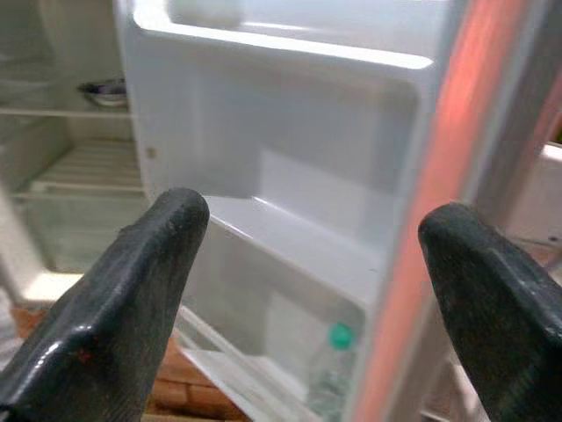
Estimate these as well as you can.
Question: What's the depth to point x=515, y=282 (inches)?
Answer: Maybe 2.5 inches.

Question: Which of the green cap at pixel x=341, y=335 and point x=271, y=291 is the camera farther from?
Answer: point x=271, y=291

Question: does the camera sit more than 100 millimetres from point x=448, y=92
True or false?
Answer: true

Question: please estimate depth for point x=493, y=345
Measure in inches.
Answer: Depth: 2.8 inches.

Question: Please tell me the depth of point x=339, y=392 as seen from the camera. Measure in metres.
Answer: I'd say 0.479 metres.

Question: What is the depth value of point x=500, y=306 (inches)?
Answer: About 2.6 inches.

